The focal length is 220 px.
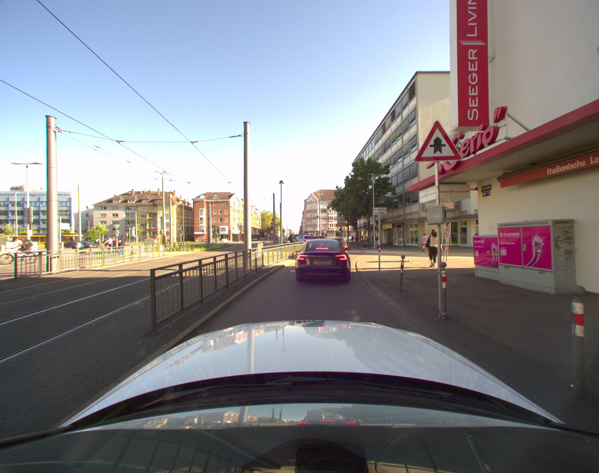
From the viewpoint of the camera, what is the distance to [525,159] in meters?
5.70

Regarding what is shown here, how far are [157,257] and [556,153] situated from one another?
20.3 meters

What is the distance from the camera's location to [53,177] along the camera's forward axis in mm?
9332

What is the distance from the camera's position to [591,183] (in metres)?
4.86

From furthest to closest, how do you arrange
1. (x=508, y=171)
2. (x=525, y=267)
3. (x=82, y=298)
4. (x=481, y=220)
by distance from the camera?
(x=481, y=220), (x=508, y=171), (x=525, y=267), (x=82, y=298)

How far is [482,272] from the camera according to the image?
7.43 m

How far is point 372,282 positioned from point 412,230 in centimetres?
2477

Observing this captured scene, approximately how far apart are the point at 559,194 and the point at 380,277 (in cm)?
493

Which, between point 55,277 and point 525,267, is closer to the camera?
point 525,267

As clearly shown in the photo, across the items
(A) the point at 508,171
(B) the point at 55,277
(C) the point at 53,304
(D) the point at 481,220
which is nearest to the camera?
(C) the point at 53,304

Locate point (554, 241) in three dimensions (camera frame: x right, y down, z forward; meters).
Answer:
(5.83, 0.13, 5.22)

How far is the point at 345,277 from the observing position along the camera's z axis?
712cm

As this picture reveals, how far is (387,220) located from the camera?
35.0 metres

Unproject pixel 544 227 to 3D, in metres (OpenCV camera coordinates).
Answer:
(5.74, -0.19, 5.35)

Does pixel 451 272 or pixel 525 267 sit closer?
pixel 525 267

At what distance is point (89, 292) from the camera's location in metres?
5.98

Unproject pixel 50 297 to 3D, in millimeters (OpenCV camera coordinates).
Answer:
(-6286, 1517, 5560)

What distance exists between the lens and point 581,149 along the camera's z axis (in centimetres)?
506

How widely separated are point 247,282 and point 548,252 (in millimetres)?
7756

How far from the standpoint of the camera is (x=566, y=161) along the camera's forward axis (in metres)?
4.99

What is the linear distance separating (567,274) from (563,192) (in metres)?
1.93

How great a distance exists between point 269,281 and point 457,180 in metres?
7.41
